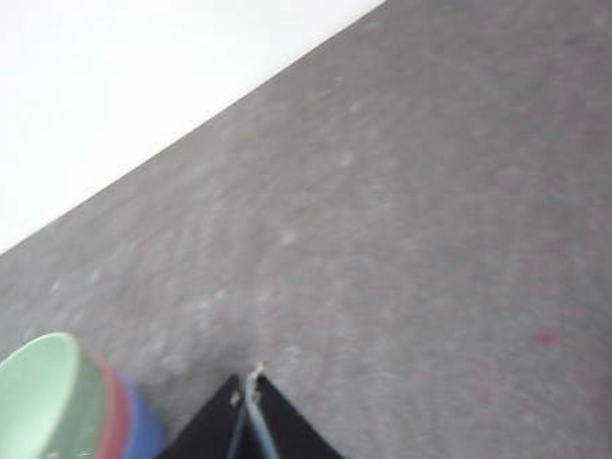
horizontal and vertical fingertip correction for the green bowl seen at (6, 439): Left by 17cm; down by 19cm.
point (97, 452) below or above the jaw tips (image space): Below.
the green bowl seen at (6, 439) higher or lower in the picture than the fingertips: Lower.
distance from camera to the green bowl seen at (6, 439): 43cm.
